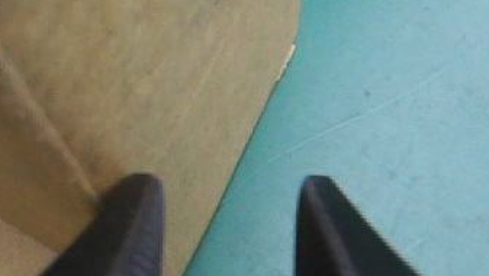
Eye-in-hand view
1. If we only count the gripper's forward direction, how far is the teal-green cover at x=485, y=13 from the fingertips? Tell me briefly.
The gripper's remaining advance to be level with the teal-green cover at x=485, y=13 is 0.135 m.
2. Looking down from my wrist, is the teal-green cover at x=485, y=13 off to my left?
No
